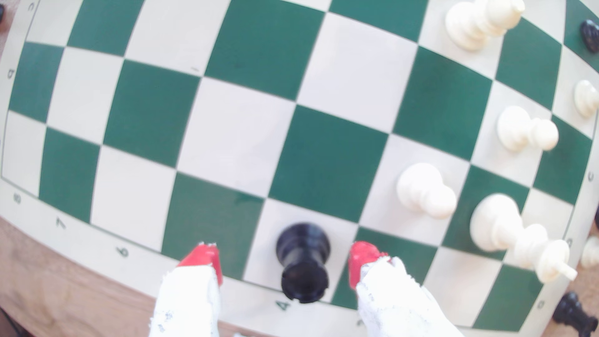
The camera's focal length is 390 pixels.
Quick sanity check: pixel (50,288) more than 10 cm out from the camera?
Yes
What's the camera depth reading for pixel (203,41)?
Maybe 13 cm.
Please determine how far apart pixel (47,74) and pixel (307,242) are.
Somewhere around 14 cm.
